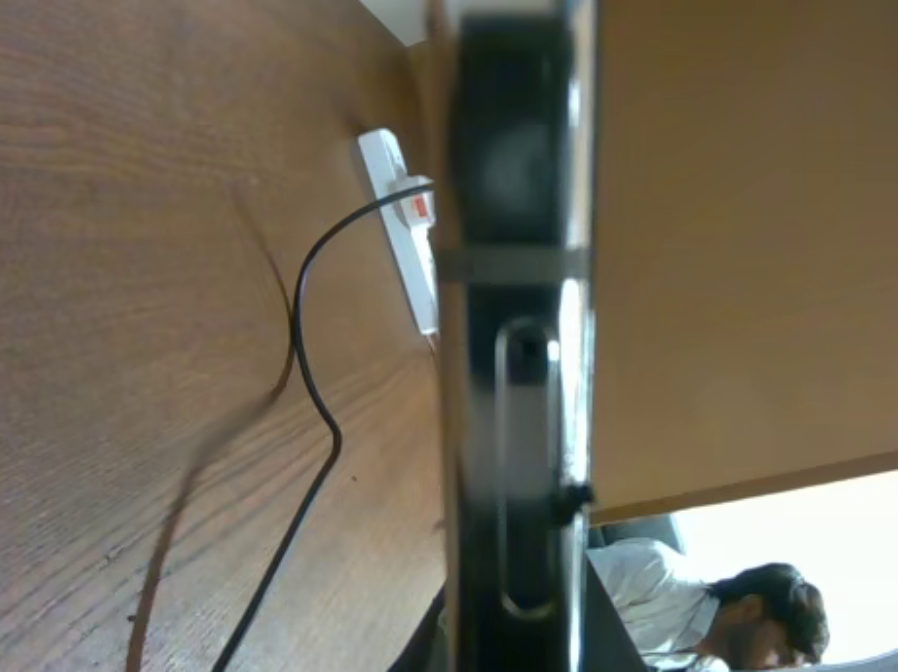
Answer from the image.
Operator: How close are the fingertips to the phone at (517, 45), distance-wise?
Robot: 73 millimeters.
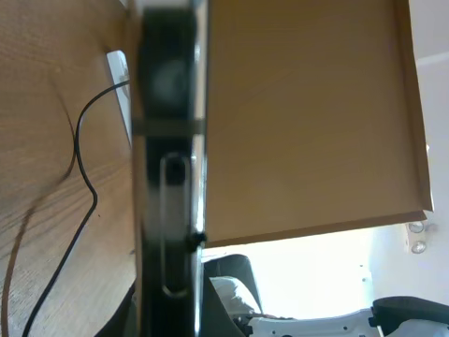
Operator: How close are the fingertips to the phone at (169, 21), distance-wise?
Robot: 73 millimeters.
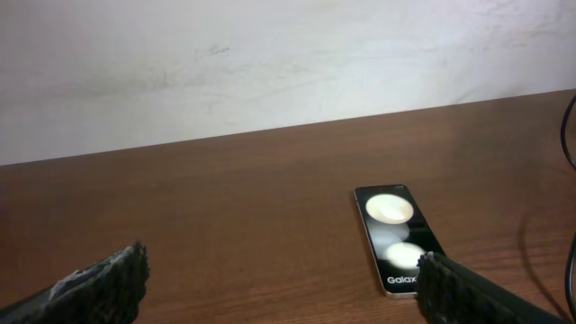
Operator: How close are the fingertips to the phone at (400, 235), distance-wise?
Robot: 263 millimeters.
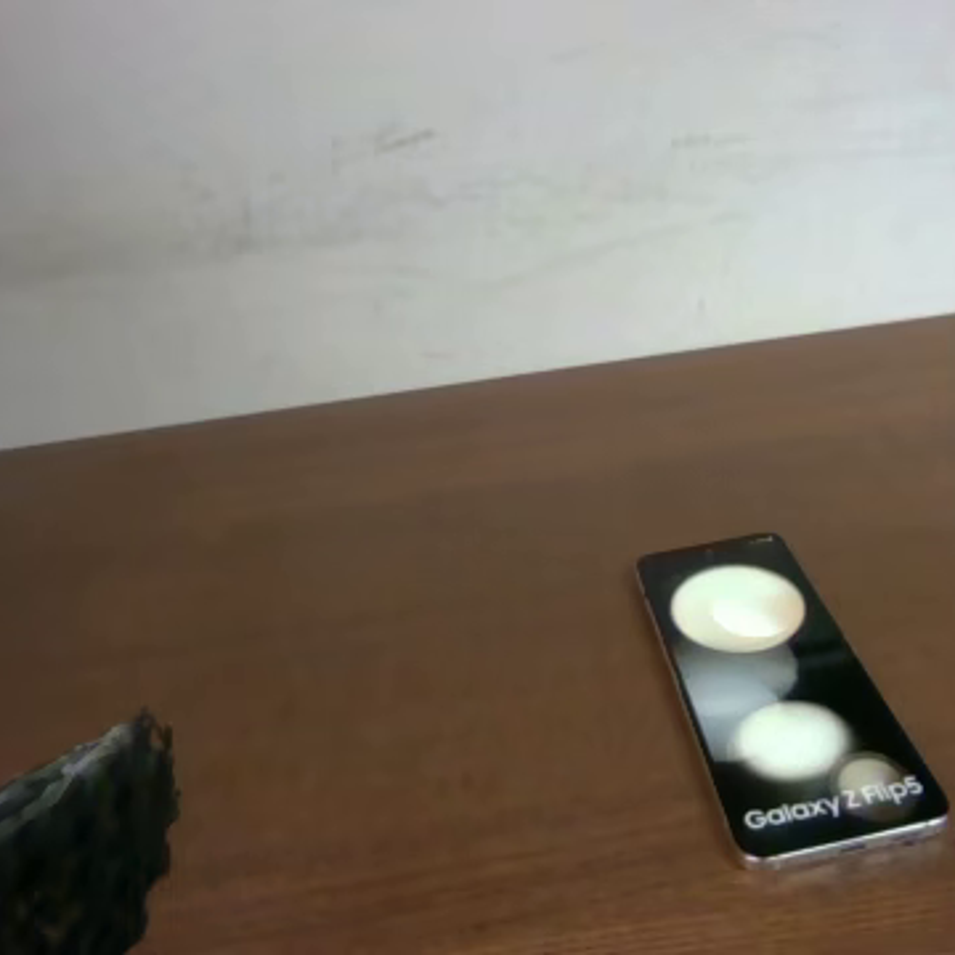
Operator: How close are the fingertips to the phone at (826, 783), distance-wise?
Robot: 220 millimeters.
